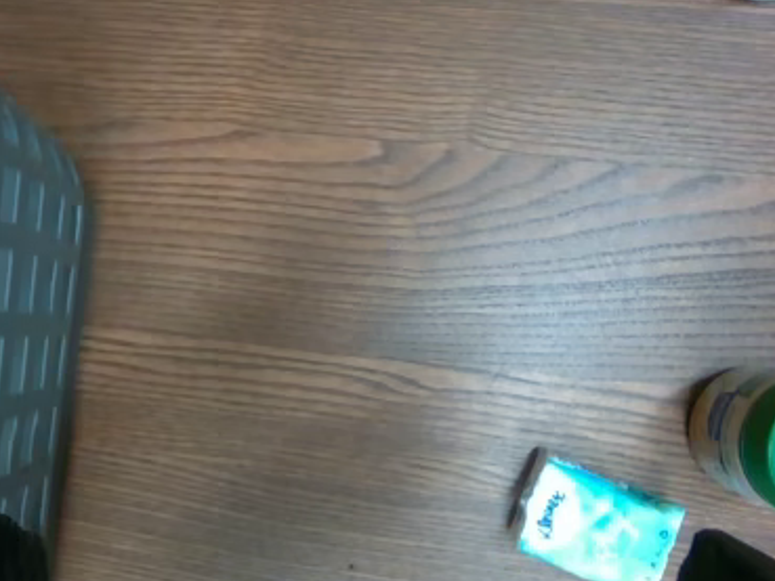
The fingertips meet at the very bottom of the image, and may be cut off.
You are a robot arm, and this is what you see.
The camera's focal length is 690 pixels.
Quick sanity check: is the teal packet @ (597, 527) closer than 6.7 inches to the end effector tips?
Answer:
nope
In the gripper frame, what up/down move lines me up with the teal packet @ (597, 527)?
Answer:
6.9 inches down
